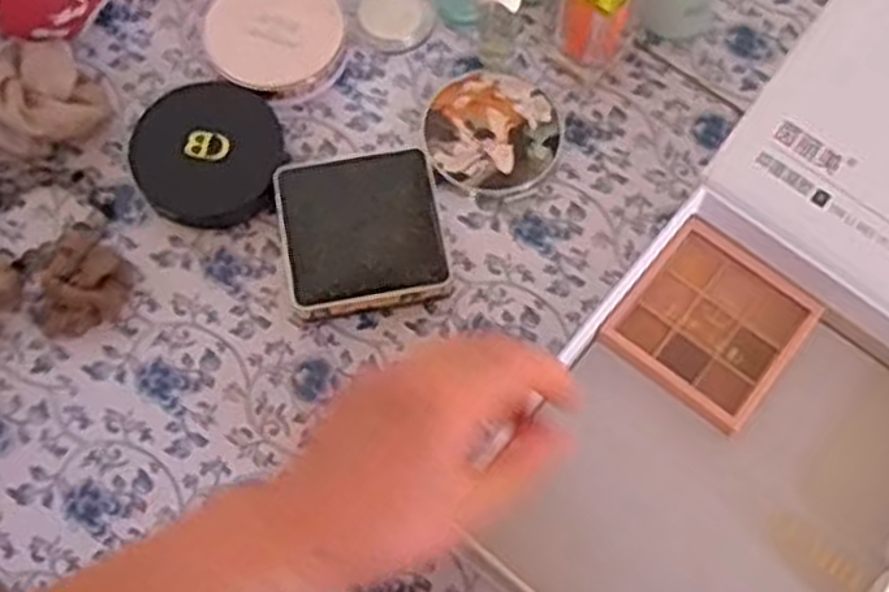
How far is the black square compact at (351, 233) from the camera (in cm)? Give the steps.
Endpoints: (283, 246), (439, 220)
Physical size ≈ 7.4 cm
Size in the image = √((439 − 283)² + (246 − 220)²) = 158 px
Focal length ≈ 1000 px
Depth = focal length × physical size ÷ size in the image = 1000 × 7.4 ÷ 158 = 46.8 cm
